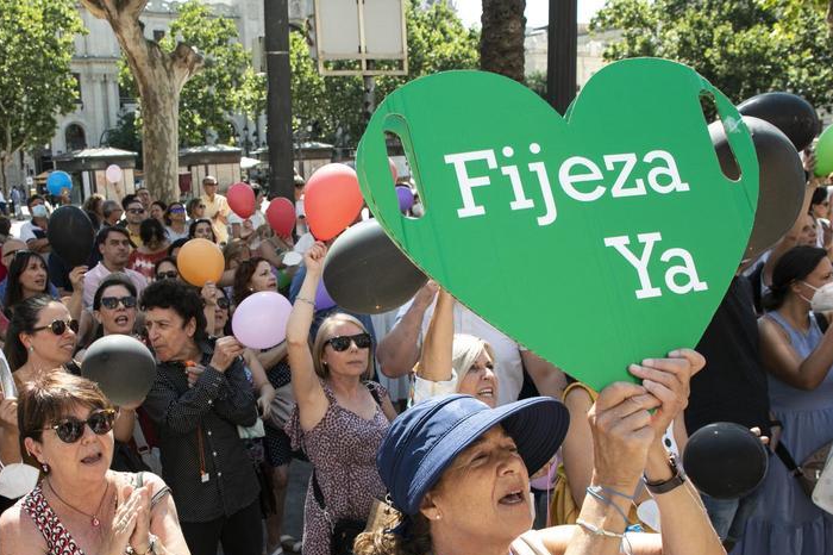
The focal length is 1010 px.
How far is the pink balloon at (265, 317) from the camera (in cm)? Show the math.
Edges: (231, 319), (289, 319)
Actual size ~ 26.1 cm
Size in the image = 289 - 231 = 58 px
Distance = focal length * actual size / size in the image = 1010 * 26.1 / 58 = 454.5 cm
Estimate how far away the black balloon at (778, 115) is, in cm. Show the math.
Edges: (743, 100), (811, 143)
Actual size ~ 28.4 cm
Size in the image = sqrt((811 - 743)**2 + (143 - 100)**2) = 80 px
Distance = focal length * actual size / size in the image = 1010 * 28.4 / 80 = 358.6 cm
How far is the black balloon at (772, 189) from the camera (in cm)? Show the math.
Edges: (716, 120), (753, 261)
Actual size ~ 30.8 cm
Size in the image = sqrt((753 - 716)**2 + (261 - 120)**2) = 146 px
Distance = focal length * actual size / size in the image = 1010 * 30.8 / 146 = 213.1 cm
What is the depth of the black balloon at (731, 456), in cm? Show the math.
Edges: (682, 460), (768, 460)
Actual size ~ 20.1 cm
Size in the image = 768 - 682 = 86 px
Distance = focal length * actual size / size in the image = 1010 * 20.1 / 86 = 236.1 cm
